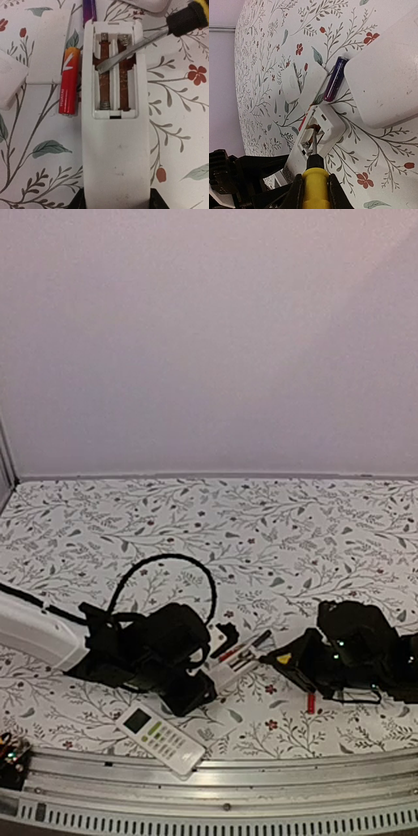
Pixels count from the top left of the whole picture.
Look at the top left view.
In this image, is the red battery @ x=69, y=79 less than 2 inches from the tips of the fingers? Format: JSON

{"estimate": false}

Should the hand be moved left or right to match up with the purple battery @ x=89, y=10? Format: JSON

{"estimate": "left"}

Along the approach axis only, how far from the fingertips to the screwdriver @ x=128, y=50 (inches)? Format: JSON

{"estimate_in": 1.2}

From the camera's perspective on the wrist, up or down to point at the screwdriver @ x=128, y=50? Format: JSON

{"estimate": "up"}

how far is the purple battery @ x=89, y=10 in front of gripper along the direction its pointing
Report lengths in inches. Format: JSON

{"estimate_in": 2.6}

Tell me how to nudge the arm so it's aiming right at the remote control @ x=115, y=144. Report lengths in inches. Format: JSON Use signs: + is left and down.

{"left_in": 0.1, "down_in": -1.5}

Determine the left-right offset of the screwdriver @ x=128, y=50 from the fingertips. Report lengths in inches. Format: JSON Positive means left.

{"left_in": -0.2}

